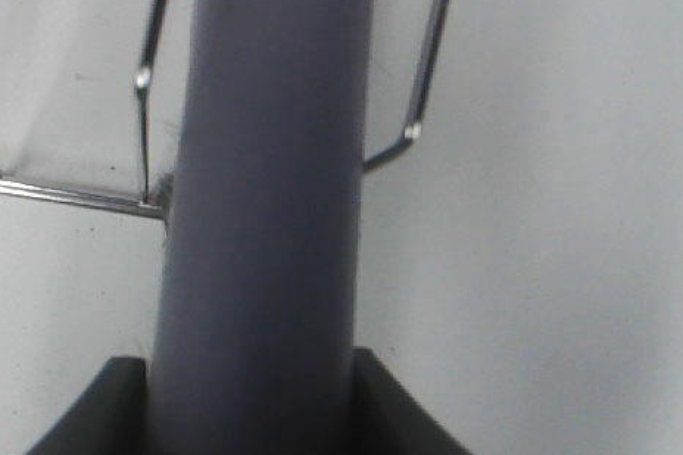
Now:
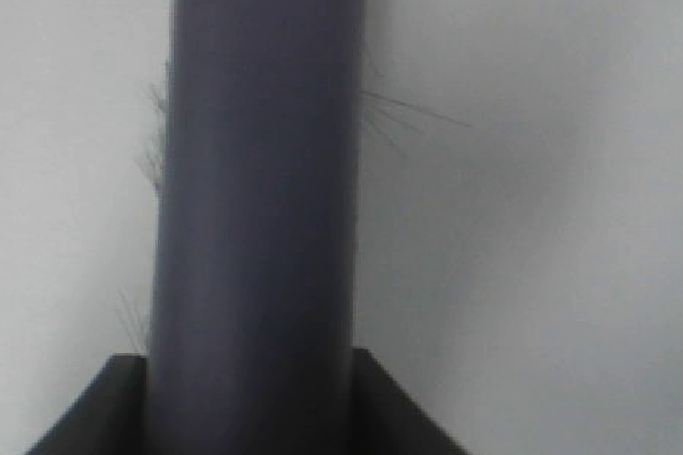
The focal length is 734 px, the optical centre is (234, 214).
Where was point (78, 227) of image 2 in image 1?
out of view
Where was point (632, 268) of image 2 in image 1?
out of view
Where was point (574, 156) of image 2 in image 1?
out of view
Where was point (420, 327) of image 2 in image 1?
out of view
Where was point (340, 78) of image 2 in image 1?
moved
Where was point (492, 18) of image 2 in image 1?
out of view
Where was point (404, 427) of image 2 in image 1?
on the gripper
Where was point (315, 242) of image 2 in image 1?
moved
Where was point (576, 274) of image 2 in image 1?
out of view
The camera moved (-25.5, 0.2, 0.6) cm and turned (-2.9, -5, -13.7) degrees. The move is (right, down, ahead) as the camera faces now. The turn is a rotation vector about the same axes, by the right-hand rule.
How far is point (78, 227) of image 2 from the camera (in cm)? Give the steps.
Same point in image 1: out of view, so can't triangulate
Depth by eye: about 17.4 cm
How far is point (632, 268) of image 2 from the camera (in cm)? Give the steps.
Same point in image 1: out of view, so can't triangulate
Depth by eye: about 18.2 cm
